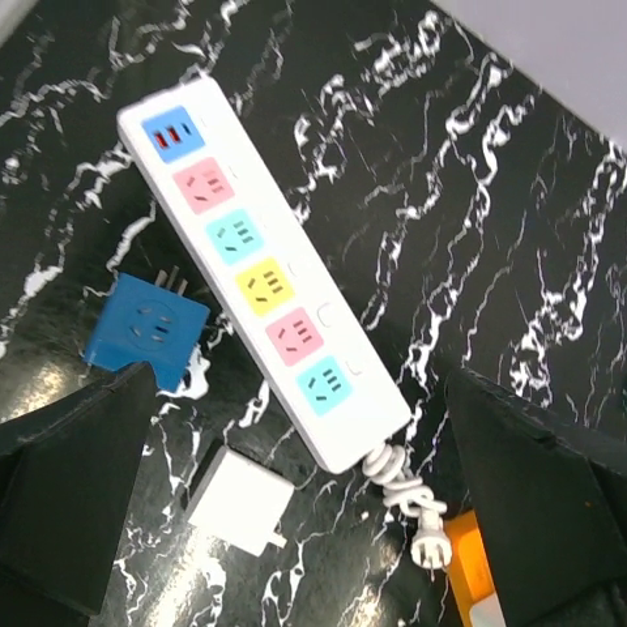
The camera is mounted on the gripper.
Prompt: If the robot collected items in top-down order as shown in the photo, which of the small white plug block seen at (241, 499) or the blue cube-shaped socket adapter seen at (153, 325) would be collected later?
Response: The small white plug block

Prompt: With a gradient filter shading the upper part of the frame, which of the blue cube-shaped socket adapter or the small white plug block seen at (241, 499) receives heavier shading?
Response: The blue cube-shaped socket adapter

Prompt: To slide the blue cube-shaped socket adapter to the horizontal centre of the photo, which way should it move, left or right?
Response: Right

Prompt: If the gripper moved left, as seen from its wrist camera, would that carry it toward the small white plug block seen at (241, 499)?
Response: Yes

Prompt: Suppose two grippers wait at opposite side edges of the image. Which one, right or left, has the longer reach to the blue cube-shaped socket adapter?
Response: Right

